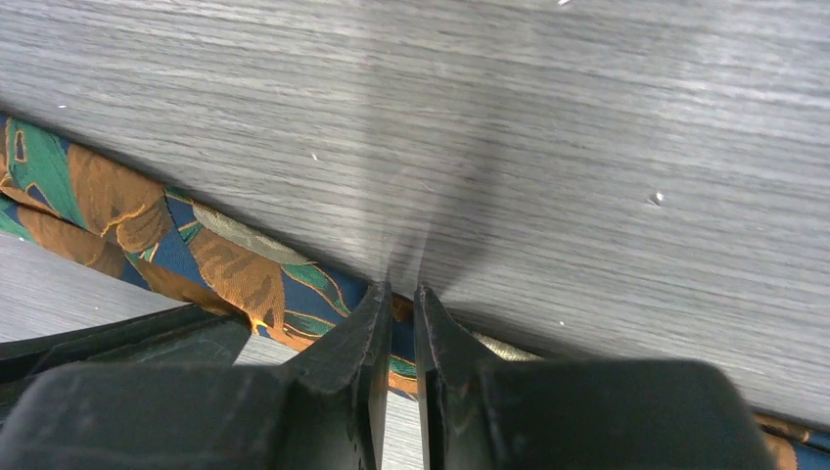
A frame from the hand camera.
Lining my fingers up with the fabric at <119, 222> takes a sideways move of 10cm left.
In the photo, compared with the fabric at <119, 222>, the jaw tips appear lower.
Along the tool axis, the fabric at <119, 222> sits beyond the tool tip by 2cm.
